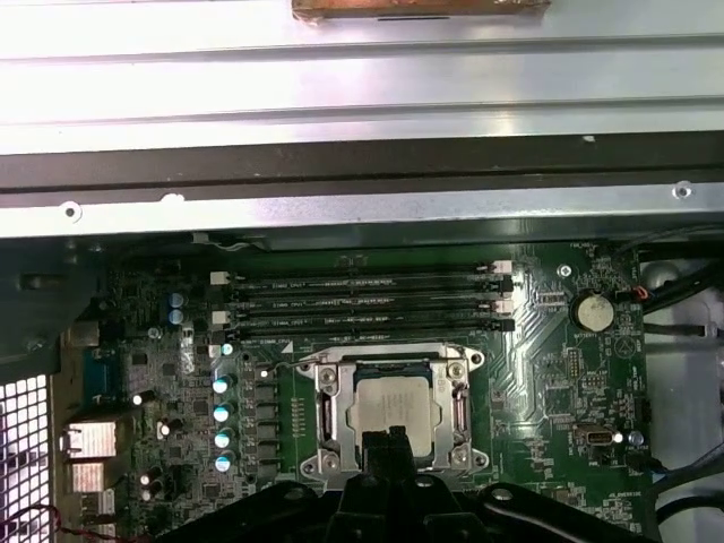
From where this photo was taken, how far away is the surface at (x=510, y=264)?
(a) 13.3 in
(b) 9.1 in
b
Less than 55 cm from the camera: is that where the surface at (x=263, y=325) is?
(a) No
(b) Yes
b
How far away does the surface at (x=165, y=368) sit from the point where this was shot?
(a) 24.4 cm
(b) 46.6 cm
a
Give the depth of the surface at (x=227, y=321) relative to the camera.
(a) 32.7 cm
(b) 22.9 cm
b
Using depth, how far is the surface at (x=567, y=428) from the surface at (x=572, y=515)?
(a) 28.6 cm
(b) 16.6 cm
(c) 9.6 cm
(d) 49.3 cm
b
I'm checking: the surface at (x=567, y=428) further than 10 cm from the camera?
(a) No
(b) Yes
b
